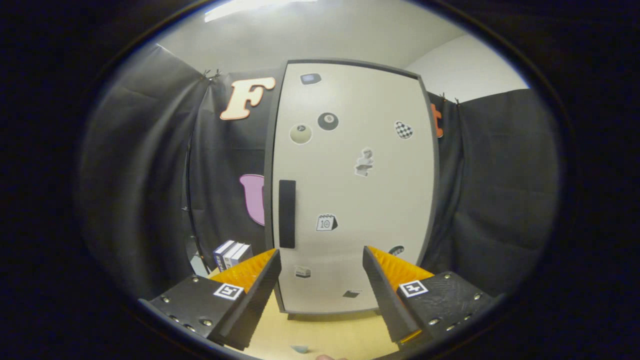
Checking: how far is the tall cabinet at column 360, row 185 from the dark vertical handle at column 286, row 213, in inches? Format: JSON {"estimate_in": 6.2}
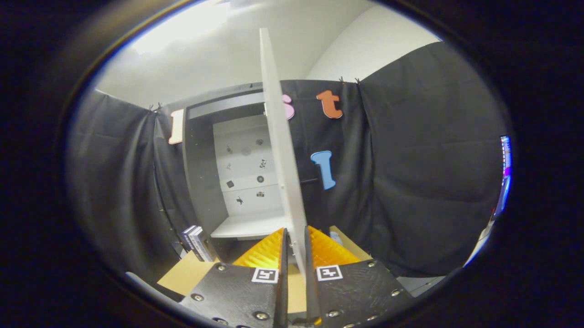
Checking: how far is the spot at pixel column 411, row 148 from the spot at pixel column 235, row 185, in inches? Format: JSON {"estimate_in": 38.5}
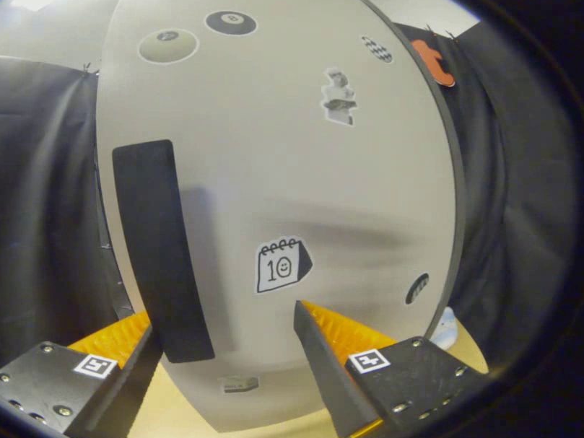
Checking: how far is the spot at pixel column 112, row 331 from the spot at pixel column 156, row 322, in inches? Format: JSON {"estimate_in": 1.0}
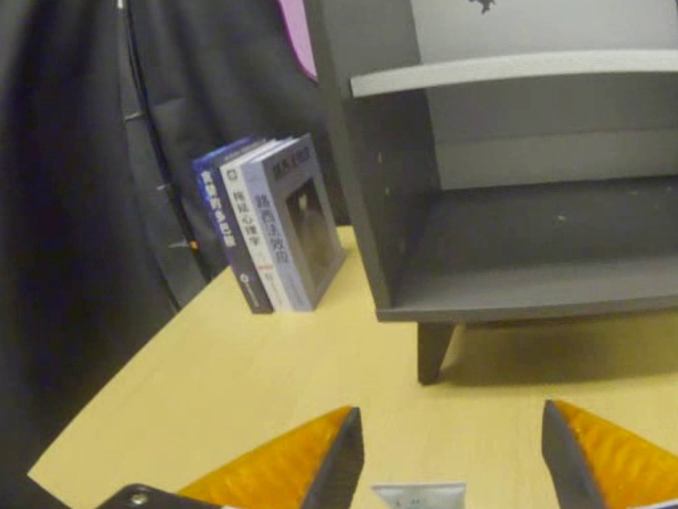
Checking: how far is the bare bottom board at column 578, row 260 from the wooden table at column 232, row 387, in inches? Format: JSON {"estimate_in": 16.4}
